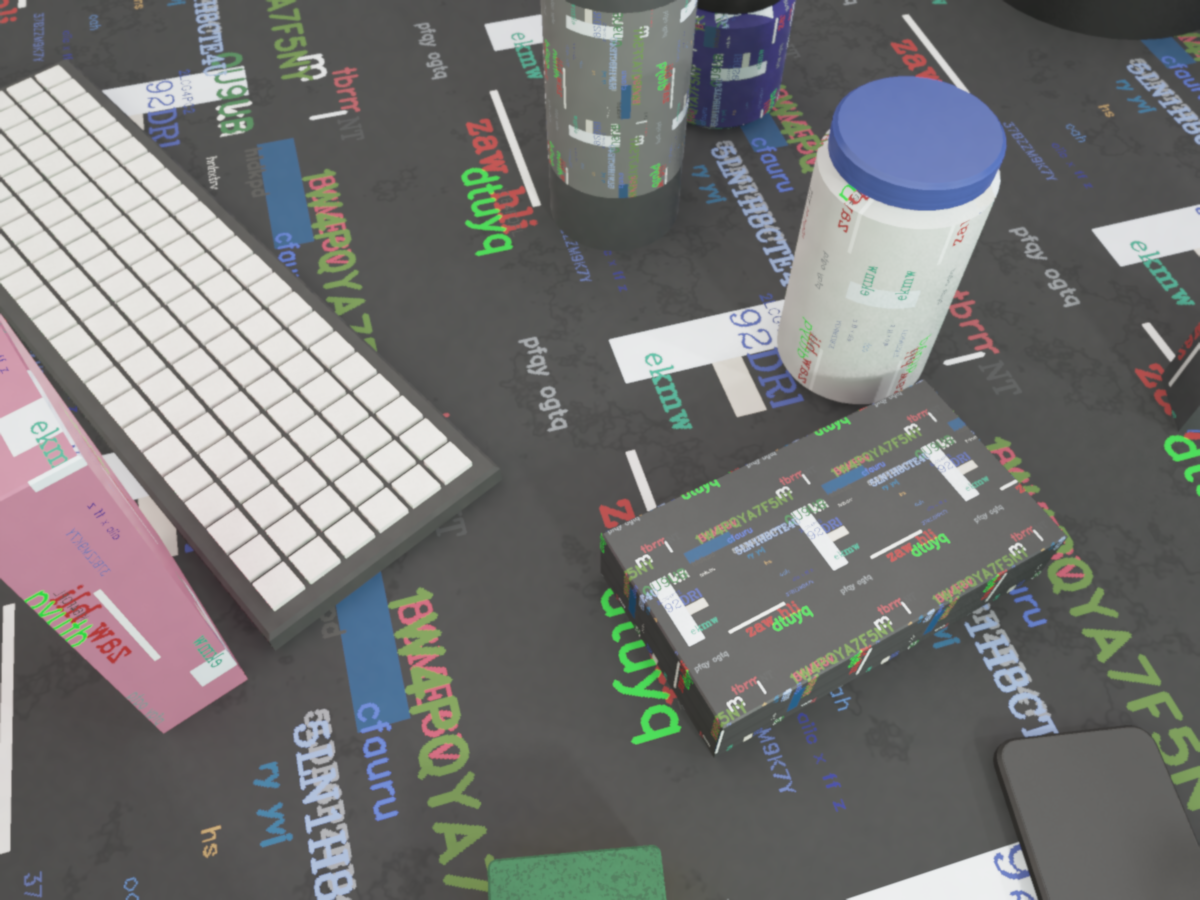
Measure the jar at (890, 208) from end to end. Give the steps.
Physical span ≈ 15.6 cm
Edge pixels: (814, 392), (944, 82)
Span in pixels = sqrt((944 - 814)^2 + (392 - 82)^2) = 336 px
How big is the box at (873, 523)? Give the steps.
Physical span ≈ 18.0 cm
Edge pixels: (649, 650), (994, 456)
Span in pixels = sqrt((994 - 649)^2 + (650 - 456)^2) = 396 px
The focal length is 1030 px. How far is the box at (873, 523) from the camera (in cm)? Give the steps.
Depth = focal length * physical span / span in pixels = 1030 * 18.0 / 396 = 46.8 cm
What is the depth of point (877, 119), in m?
0.432
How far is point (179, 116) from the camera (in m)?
0.658
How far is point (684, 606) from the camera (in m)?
0.427
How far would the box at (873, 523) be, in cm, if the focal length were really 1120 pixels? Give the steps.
Depth = focal length * physical span / span in pixels = 1120 * 18.0 / 396 = 50.9 cm
